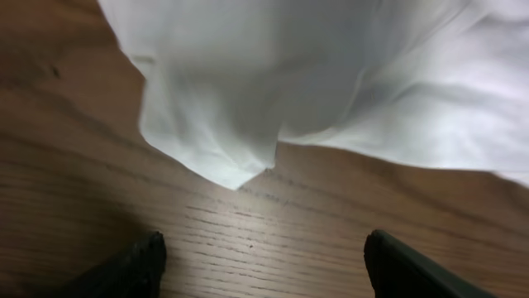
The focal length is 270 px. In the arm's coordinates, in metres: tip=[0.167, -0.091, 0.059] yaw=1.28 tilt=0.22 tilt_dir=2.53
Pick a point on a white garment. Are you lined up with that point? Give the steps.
White garment: pixel (388, 79)
Spot straight below the gripper: (256, 176)
Offset right in the picture ≈ 0.072 m
Offset up in the picture ≈ 0.058 m
Picture right, in the arm's axes = (cos(yaw), sin(yaw)) = (cos(1.28), sin(1.28)) = (0.287, 0.958)
Picture up, in the arm's axes = (-sin(yaw), cos(yaw)) = (-0.958, 0.287)
Move = offset right * picture right + offset up * picture up = 0.072 * (0.287, 0.958) + 0.058 * (-0.958, 0.287) = (-0.035, 0.086) m
Target = tip + move = (0.167, -0.091) + (-0.035, 0.086) = (0.132, -0.005) m
Distance to move = sqrt((-0.035)^2 + 0.086^2) = 0.093 m
Lined up (within 0.02 m)? 0.093 >= 0.02, so no
